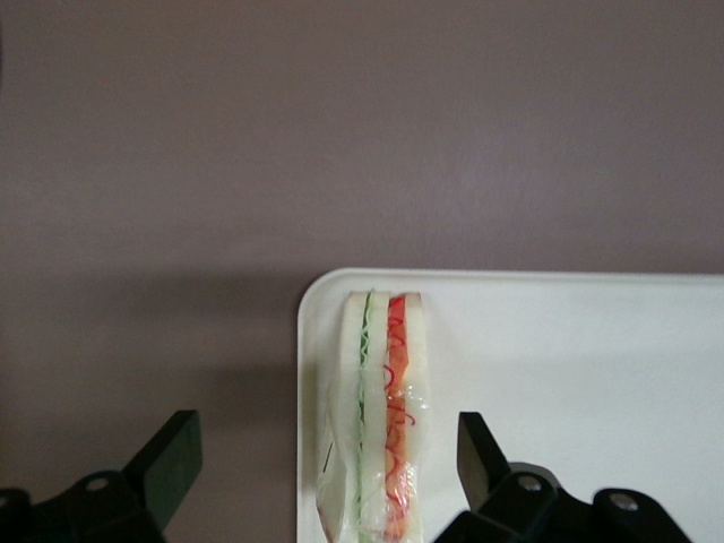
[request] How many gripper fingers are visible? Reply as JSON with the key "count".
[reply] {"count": 2}
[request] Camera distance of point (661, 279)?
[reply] 0.296 m
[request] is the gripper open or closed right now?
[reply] It's open.
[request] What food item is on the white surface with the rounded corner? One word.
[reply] Sandwich
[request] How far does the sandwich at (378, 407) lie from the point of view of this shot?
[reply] 0.232 m
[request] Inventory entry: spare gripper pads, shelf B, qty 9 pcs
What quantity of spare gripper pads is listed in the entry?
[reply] The entry lists 9 pcs of spare gripper pads.
